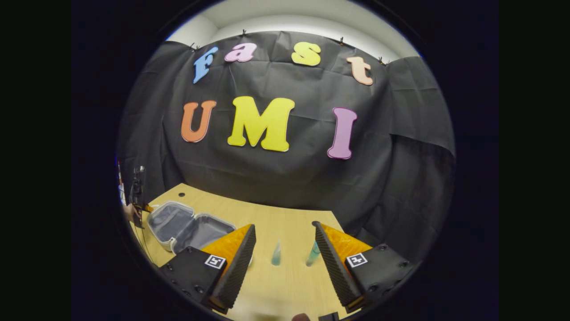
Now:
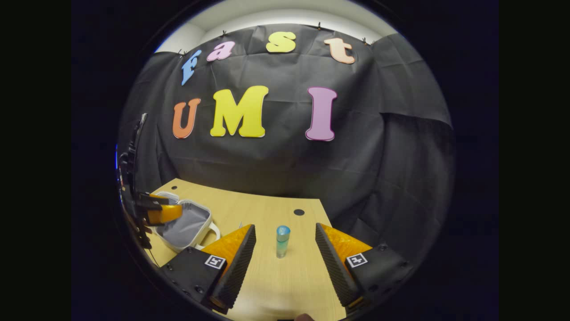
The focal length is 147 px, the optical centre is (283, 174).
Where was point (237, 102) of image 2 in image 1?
[260, 113]
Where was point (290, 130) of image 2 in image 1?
[313, 147]
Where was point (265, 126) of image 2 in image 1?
[289, 141]
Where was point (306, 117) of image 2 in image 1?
[329, 136]
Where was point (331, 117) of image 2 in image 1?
[350, 137]
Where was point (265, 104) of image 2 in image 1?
[290, 118]
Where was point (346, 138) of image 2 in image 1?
[360, 157]
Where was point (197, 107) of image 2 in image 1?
[212, 111]
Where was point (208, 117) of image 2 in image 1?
[225, 123]
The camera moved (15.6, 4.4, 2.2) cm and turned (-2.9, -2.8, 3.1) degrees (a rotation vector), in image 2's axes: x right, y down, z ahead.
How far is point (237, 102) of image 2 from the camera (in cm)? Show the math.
Same point in image 1: (260, 113)
Lens distortion: too large to triangulate
Estimated depth: about 75.7 cm
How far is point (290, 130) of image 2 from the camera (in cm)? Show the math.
Same point in image 1: (313, 147)
Lens distortion: too large to triangulate
Estimated depth: about 78.4 cm
